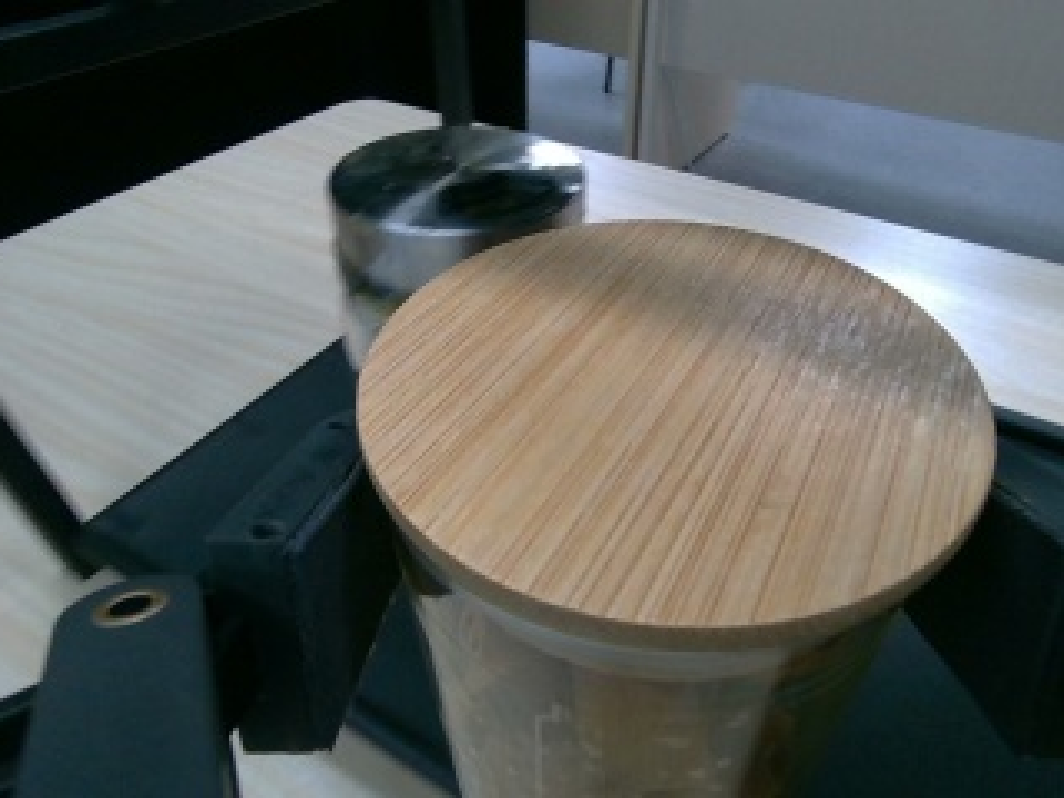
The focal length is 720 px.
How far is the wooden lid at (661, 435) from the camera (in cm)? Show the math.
Real span ≈ 6.2 cm
Endpoints: (360, 435), (992, 435)
Apparent span = 992 - 360 = 632 px
Depth = focal length * real span / apparent span = 720 * 6.2 / 632 = 7.1 cm
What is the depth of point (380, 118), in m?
0.57
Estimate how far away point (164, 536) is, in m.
0.24
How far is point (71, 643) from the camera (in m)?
0.06
